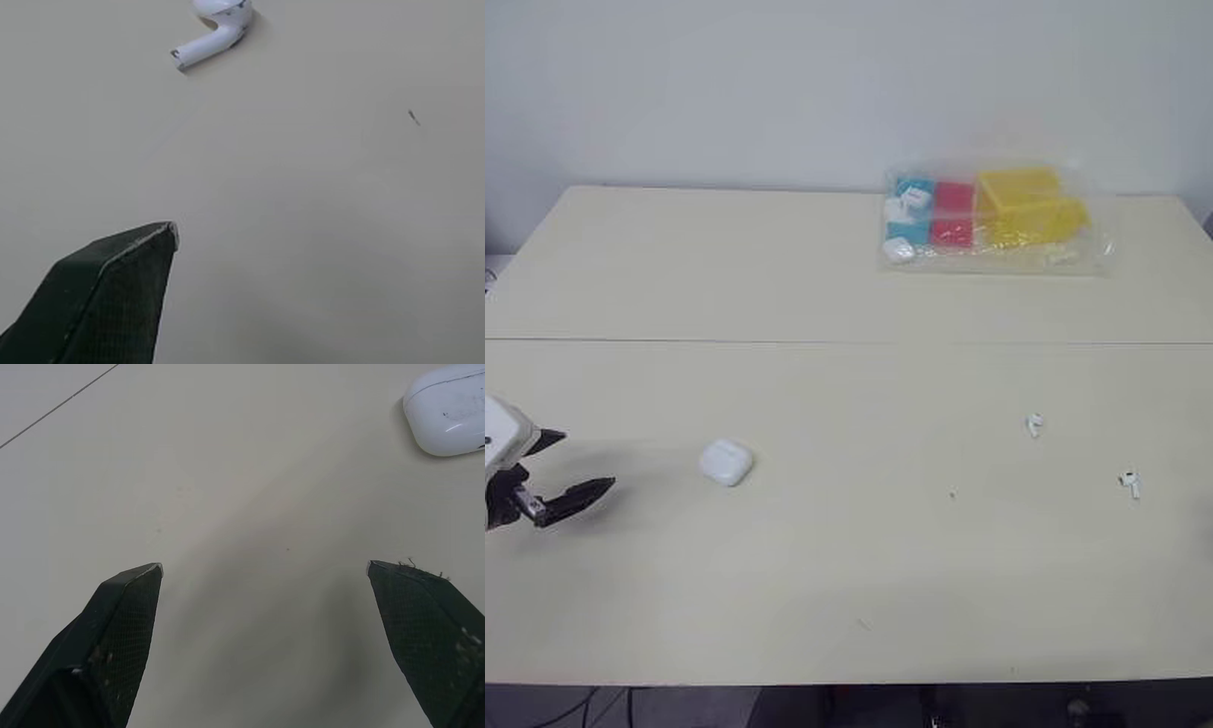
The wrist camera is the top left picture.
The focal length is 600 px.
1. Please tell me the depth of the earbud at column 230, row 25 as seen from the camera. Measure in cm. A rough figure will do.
Looks like 19 centimetres.
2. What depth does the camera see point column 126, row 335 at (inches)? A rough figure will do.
Roughly 3 inches.
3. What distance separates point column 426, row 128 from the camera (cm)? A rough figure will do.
18 centimetres, roughly.
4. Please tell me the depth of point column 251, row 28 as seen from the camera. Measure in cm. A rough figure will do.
About 20 centimetres.
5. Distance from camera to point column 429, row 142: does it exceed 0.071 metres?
Yes.
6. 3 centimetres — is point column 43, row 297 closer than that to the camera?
No.
